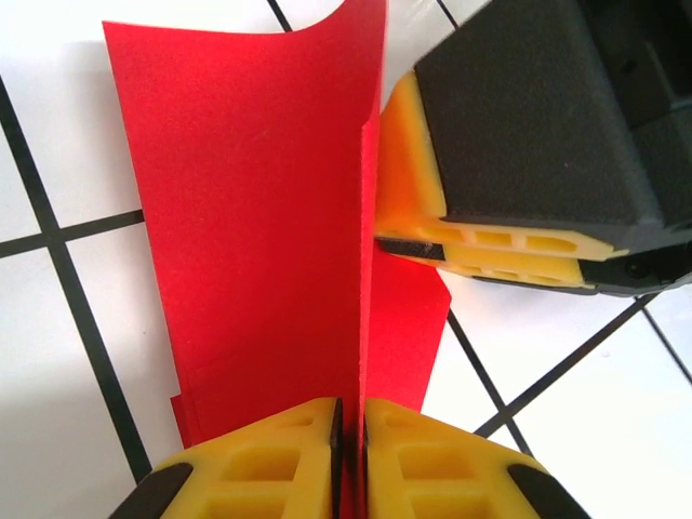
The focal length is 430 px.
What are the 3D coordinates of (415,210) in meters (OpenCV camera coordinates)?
(0.015, -0.011, 0.092)

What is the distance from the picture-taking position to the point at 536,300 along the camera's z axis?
16.5cm

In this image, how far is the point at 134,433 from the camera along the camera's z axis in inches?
3.84

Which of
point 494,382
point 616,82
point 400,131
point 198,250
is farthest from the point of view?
point 494,382

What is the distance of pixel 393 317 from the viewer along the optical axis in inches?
5.23

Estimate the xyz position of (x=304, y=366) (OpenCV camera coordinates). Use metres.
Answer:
(-0.010, 0.027, 0.112)

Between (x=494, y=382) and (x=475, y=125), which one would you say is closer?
(x=475, y=125)

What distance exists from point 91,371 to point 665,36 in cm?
13.2

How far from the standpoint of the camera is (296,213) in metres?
0.131

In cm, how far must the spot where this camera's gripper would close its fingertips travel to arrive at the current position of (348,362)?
2.0

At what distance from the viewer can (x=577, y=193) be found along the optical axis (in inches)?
2.89

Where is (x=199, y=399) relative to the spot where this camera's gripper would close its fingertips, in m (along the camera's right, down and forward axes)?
(-0.037, -0.001, 0.010)

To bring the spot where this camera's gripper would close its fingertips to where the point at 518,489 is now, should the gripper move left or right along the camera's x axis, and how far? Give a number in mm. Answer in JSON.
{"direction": "right", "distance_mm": 22}

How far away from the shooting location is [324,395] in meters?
0.107

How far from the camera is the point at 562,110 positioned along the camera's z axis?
0.075 m

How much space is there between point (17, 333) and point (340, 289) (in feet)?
0.257

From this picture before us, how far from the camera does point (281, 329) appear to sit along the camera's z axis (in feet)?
0.383

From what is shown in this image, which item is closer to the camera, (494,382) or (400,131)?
(400,131)

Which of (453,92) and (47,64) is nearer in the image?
(453,92)

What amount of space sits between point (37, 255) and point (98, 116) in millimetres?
46

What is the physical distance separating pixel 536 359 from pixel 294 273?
9.4 centimetres

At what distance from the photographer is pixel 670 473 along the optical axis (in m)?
0.157

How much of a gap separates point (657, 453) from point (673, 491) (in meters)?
0.013

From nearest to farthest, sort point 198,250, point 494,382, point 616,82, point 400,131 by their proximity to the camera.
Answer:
point 616,82 → point 400,131 → point 198,250 → point 494,382

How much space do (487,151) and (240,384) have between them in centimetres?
7.9

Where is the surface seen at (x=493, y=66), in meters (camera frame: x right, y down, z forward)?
(0.029, -0.038, 0.082)

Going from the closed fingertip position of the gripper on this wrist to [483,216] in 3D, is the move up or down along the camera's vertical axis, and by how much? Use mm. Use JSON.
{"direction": "up", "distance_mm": 43}
